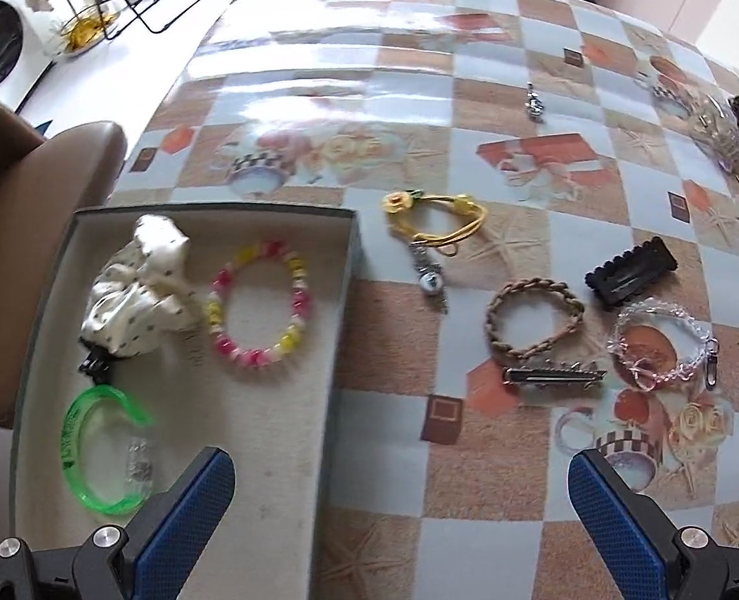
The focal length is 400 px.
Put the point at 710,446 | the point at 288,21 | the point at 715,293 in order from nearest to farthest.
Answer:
the point at 710,446
the point at 715,293
the point at 288,21

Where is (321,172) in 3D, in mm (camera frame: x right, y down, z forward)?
(-34, -88, 269)

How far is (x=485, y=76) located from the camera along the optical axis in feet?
0.978

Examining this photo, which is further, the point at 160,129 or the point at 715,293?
the point at 160,129

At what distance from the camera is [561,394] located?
206 millimetres

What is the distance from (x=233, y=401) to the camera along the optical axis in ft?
0.691

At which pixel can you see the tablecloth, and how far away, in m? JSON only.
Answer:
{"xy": [330, 57], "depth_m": 0.316}

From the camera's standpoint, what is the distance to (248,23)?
352mm

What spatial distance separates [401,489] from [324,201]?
0.182 meters

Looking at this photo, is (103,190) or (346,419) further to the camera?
(103,190)

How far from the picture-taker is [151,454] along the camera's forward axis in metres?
0.201

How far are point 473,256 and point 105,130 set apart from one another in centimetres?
60.9

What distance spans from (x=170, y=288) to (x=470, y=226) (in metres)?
0.179

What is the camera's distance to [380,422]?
208 mm

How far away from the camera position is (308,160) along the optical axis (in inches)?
10.77

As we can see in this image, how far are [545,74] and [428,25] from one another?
0.400 ft

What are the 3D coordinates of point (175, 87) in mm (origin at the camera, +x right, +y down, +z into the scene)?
(-191, -209, 323)

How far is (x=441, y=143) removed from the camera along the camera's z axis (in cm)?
27.2
